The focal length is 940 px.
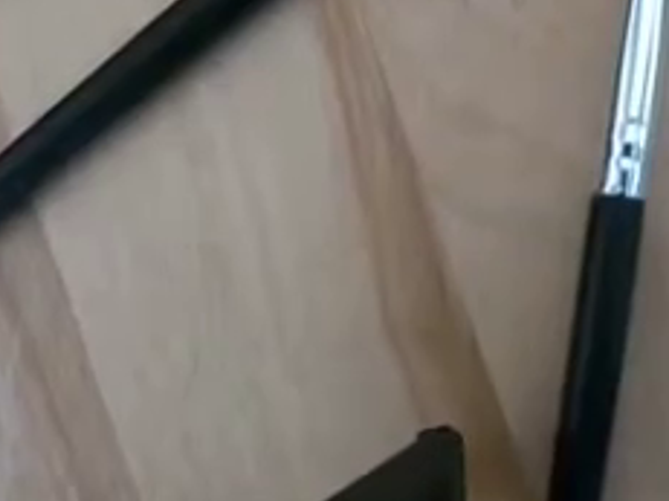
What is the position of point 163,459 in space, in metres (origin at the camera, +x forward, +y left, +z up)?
(0.108, 0.018, -0.023)

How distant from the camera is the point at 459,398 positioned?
0.098m

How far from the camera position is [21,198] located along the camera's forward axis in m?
0.113

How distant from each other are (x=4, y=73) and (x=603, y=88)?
6.5cm

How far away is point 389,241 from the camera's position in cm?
9.9

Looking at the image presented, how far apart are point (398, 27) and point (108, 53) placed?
32 millimetres

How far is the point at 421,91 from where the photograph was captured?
0.323ft

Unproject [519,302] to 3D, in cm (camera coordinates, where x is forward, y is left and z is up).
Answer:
(9.5, -1.9, -0.5)

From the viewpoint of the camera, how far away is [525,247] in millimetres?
95

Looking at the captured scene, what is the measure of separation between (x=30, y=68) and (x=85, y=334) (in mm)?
29

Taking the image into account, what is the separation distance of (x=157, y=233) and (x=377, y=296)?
0.083ft

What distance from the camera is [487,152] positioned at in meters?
0.096

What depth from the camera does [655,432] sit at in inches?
3.54

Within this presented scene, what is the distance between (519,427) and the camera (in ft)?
0.315

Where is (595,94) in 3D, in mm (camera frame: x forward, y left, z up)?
(93, -26, 16)

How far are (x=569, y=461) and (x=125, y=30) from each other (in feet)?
0.215

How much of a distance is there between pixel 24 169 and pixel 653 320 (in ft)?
0.226

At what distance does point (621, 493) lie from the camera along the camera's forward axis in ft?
0.299
